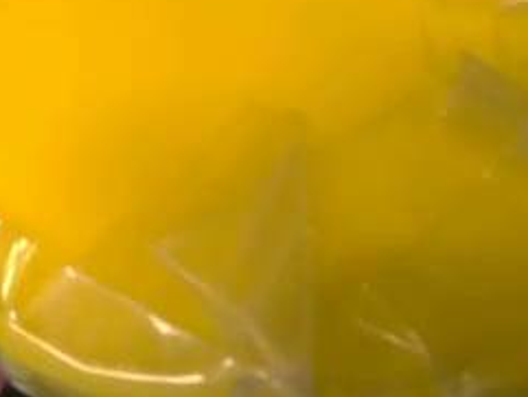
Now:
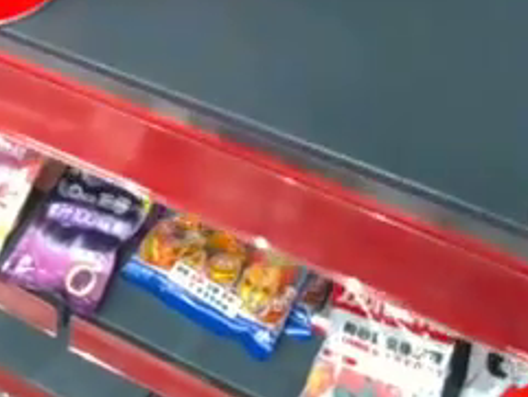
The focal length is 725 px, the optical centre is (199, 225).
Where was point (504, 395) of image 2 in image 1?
out of view
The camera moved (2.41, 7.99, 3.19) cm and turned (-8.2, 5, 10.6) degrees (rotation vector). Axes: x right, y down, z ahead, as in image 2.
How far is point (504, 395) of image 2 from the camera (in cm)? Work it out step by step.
Same point in image 1: out of view, so can't triangulate
Depth by eye ~ 59.2 cm
